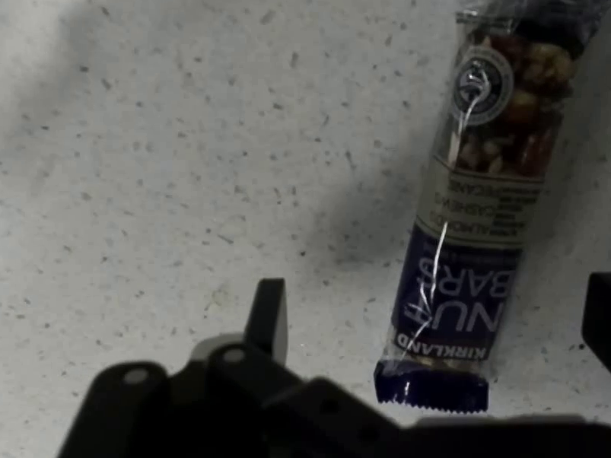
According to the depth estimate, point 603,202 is 17.4 cm from the camera.
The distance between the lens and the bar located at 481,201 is 15.5 cm.
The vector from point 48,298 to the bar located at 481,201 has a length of 15.5 cm.
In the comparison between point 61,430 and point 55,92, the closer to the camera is point 55,92.
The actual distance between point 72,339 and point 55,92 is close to 9.4 cm.
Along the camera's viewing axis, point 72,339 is 21.4 cm out.
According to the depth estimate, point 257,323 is 13.2 cm from the camera.
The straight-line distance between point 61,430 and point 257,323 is 15.2 cm.
